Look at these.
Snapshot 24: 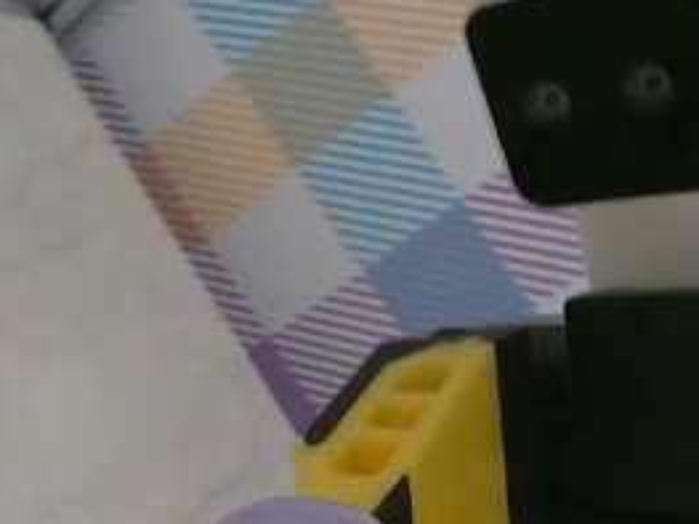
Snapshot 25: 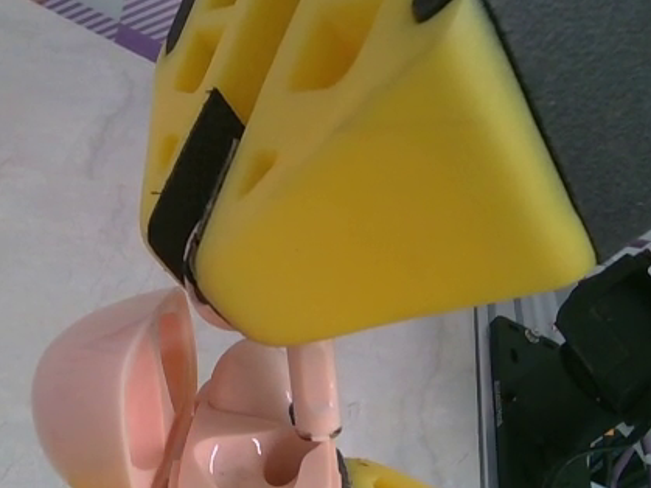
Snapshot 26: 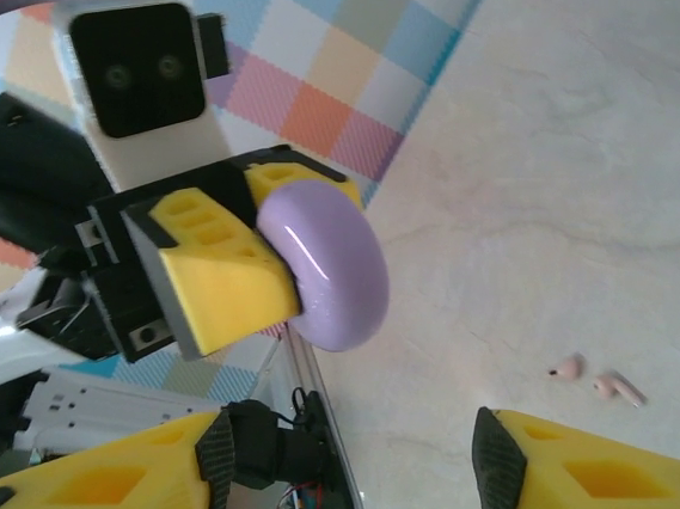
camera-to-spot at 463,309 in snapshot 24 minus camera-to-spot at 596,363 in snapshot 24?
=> 530 millimetres
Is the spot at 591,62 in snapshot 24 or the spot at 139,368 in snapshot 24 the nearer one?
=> the spot at 591,62 in snapshot 24
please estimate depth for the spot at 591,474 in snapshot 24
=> 208 millimetres
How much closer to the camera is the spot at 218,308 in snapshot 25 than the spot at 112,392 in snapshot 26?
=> 470 millimetres
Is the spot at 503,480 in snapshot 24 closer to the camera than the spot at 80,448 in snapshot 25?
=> no
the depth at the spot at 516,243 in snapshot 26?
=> 438 millimetres
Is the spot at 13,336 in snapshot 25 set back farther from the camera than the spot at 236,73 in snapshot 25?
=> yes
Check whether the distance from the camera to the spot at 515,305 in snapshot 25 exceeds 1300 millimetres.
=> no
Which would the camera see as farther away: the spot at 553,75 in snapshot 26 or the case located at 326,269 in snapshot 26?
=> the spot at 553,75 in snapshot 26
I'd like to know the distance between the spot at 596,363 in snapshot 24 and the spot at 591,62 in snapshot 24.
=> 57 millimetres
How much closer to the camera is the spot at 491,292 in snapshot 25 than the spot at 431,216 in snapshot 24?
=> 672 millimetres
